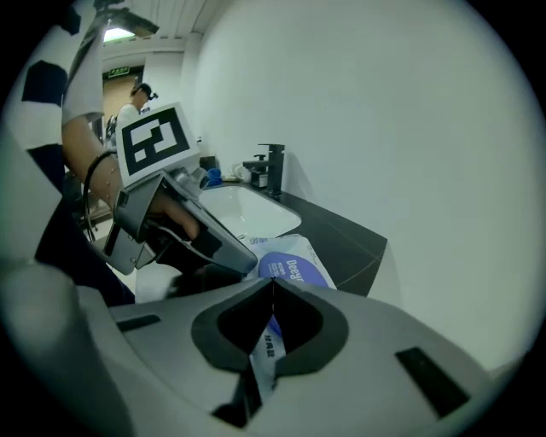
[INFO] estimated depth of point (200, 111): 43 in
[INFO] point (361, 212) z distance from camera: 12 in
[INFO] range point (316, 216) to point (266, 252): 8 in
[INFO] point (266, 252) observed depth: 7 in
[INFO] Distance (point (361, 212), point (200, 111)): 69 in
[INFO] point (194, 232) depth from viewpoint: 4 in
[INFO] point (269, 280) distance to camera: 4 in
